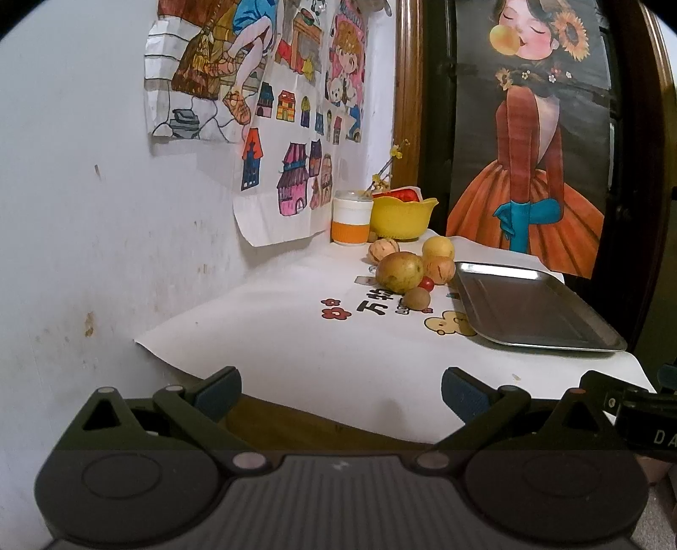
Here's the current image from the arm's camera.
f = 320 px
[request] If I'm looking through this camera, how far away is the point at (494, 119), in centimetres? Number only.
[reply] 83.4
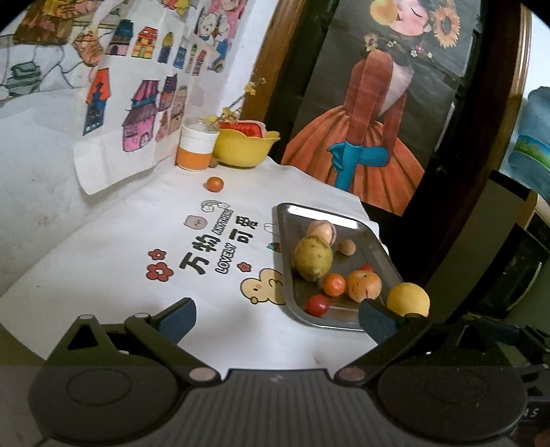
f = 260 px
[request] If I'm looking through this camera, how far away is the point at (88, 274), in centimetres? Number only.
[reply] 20.6
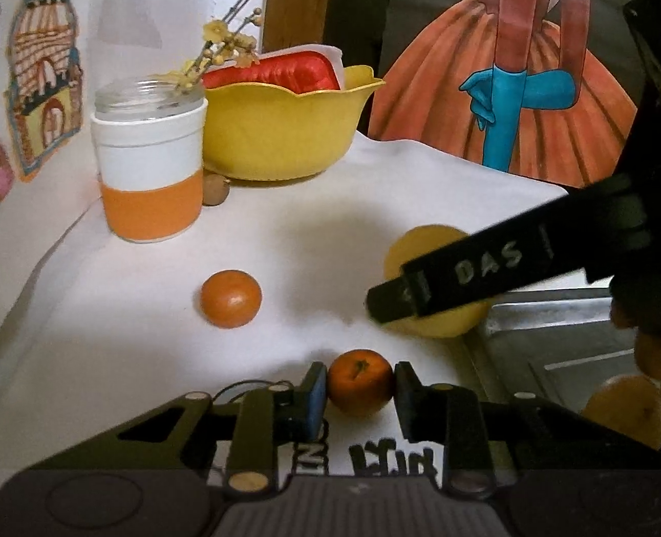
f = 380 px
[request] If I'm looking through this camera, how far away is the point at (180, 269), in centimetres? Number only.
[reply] 23.1
